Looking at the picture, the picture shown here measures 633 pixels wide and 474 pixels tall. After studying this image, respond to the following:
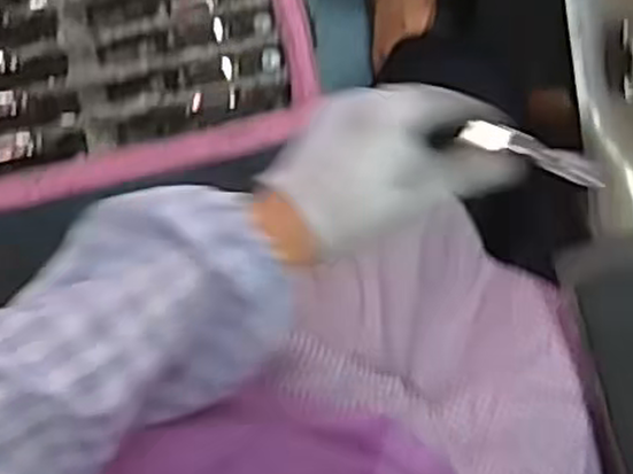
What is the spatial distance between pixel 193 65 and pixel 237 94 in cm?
4.5

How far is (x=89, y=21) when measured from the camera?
0.769 metres

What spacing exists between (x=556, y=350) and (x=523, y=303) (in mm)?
44

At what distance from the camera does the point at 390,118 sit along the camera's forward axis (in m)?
0.432

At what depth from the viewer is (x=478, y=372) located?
0.620 metres

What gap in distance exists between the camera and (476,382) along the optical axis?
61.8 centimetres

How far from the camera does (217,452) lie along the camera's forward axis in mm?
516

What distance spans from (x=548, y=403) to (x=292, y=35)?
14.37 inches

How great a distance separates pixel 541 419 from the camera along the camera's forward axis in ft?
1.941

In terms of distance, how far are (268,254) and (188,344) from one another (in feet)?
0.216

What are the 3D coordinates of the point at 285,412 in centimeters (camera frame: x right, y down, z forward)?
(-1.7, 10.8, 55.1)

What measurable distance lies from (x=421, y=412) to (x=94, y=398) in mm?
249

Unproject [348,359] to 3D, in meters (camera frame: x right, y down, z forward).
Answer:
(0.024, 0.080, 0.576)

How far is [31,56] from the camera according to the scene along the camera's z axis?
75.6cm

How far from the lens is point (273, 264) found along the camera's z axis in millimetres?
425

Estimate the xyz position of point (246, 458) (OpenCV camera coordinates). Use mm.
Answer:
(-38, 127, 517)

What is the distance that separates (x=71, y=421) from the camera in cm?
43.4
